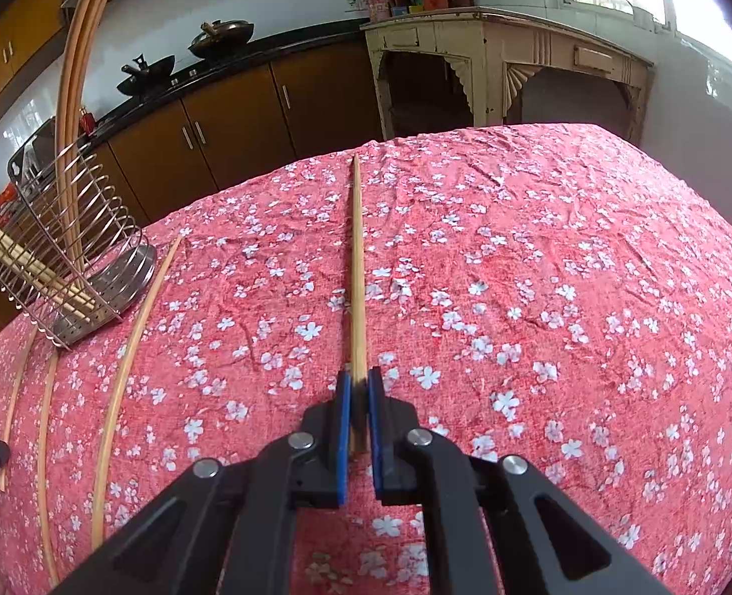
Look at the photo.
The camera sees the point at column 615, row 394 at a depth of 4 in.
The distance from the point at column 487, row 348 to the point at column 615, row 394 is 3 in.
Relative to the camera, the point at column 134, row 422 sits at a depth of 5 in.
The range from the camera to the point at column 242, row 196 is 10 in.
